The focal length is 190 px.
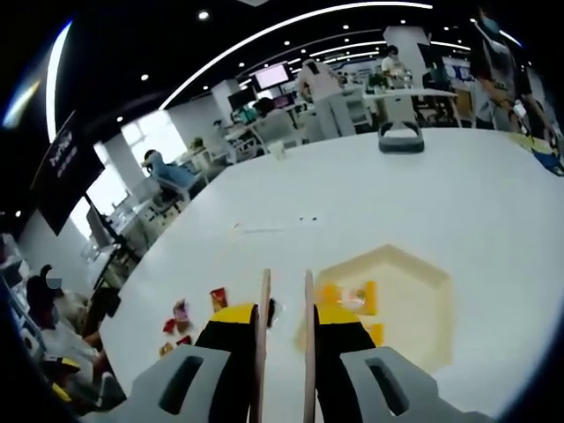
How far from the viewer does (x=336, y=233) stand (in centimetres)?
35.8

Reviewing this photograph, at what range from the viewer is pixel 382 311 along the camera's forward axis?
0.663 ft

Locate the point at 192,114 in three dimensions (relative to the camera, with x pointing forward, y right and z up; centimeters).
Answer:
(472.9, -293.8, 330.4)

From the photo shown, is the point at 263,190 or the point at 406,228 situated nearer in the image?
the point at 406,228

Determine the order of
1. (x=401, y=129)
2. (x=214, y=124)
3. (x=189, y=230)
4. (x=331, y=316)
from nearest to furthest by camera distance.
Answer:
(x=331, y=316), (x=401, y=129), (x=189, y=230), (x=214, y=124)

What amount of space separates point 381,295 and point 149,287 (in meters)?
0.617

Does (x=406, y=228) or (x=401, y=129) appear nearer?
(x=406, y=228)

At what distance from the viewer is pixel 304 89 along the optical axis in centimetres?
186.0

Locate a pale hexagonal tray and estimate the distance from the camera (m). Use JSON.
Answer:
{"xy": [423, 304], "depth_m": 0.178}

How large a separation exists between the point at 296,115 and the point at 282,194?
2158 mm

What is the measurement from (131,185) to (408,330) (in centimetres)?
510.6

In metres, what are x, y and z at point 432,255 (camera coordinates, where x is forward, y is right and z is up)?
(0.230, 0.239, -0.060)

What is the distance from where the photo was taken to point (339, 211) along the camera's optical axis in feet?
1.341

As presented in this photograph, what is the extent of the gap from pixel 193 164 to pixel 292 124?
100.70 inches

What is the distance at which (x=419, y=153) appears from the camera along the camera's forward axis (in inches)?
18.41

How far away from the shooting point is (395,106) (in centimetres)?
178.5

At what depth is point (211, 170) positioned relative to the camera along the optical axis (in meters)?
2.017

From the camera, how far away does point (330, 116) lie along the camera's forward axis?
197.9cm
